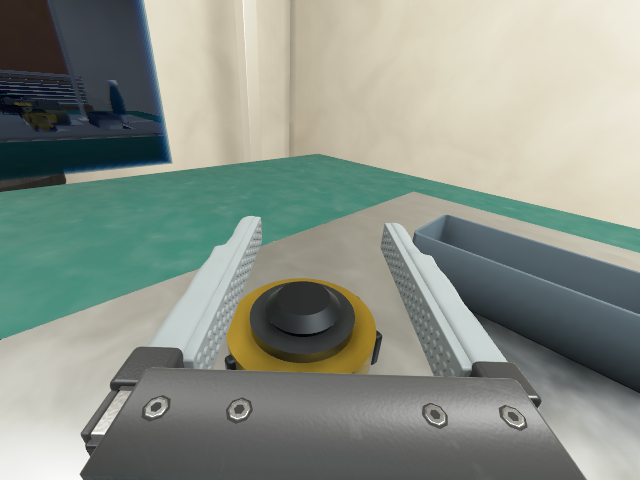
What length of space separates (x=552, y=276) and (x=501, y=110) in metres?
1.200

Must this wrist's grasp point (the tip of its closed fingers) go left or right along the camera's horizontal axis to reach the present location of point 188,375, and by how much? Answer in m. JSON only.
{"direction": "left", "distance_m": 0.029}

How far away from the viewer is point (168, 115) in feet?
4.962

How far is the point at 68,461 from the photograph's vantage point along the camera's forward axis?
0.445 feet

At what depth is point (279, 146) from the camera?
209.6cm

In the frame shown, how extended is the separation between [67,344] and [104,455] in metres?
0.211

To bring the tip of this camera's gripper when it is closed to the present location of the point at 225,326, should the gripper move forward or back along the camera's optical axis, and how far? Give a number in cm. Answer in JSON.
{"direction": "back", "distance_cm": 6.7}

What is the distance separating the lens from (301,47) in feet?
5.933

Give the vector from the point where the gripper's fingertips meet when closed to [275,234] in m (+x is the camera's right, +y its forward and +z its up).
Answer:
(-0.063, 0.224, 0.003)

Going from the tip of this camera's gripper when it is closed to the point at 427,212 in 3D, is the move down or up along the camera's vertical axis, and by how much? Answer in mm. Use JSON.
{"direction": "up", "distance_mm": 42}

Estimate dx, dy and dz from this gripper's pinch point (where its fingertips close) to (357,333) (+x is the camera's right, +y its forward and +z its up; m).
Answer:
(0.018, -0.020, -0.054)

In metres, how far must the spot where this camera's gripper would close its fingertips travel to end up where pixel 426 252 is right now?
0.141

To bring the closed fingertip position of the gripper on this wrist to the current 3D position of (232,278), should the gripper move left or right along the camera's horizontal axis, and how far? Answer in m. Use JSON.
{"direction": "left", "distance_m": 0.035}

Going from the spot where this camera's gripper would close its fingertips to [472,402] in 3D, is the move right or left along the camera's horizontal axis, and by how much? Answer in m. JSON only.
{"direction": "right", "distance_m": 0.029}

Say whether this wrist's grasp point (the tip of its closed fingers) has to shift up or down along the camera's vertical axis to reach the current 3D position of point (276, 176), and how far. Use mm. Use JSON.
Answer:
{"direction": "up", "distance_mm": 147}

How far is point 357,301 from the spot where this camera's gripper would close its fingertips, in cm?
4.7

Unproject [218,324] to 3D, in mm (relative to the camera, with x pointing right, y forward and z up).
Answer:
(-34, 94, -28)

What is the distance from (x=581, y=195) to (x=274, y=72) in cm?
178.3

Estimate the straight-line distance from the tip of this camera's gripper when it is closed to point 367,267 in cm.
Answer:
15.4

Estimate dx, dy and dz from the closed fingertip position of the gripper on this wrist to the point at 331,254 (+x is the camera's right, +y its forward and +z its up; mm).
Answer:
(12, 162, -22)
